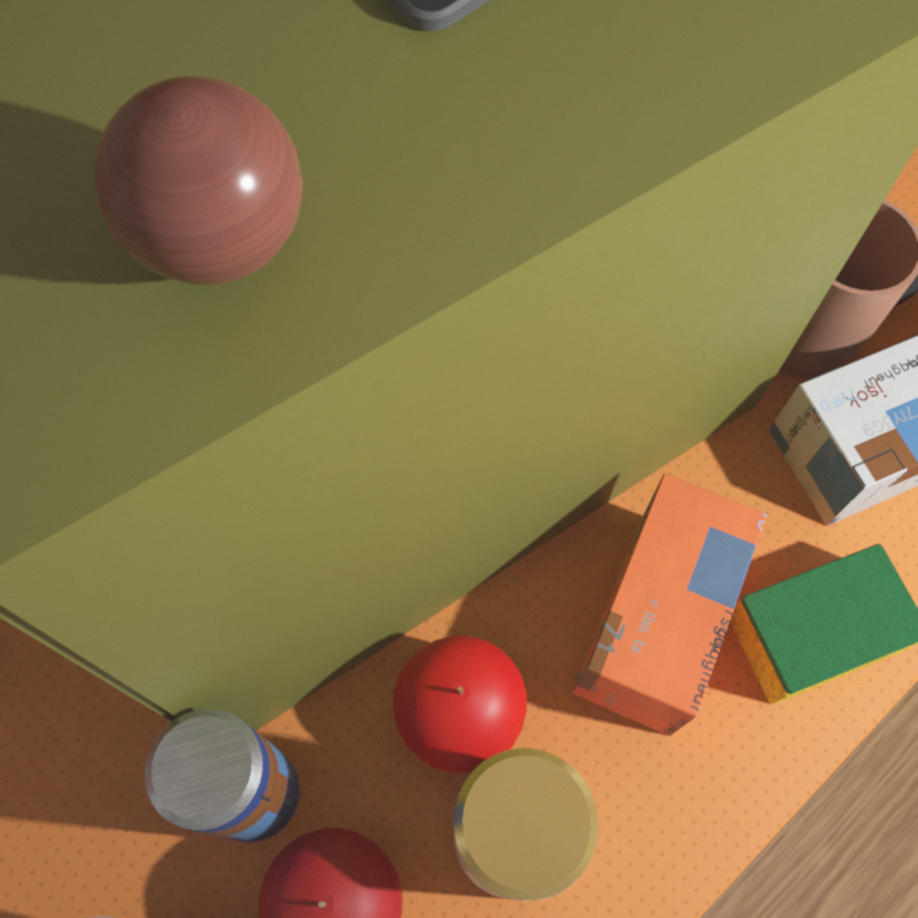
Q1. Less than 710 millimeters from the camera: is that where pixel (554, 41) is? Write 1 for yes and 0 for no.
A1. 1

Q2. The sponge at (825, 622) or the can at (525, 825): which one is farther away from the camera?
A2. The sponge

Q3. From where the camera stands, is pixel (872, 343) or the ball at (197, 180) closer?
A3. The ball at (197, 180)

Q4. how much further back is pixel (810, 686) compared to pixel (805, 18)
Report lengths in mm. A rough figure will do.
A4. 225 millimeters

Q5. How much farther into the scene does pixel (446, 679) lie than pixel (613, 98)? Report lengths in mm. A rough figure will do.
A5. 211 millimeters

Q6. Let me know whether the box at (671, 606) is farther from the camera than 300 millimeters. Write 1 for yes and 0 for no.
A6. 1

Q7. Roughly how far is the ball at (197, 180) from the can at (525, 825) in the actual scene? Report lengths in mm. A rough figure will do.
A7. 329 millimeters

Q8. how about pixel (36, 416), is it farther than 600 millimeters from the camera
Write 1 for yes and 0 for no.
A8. 0

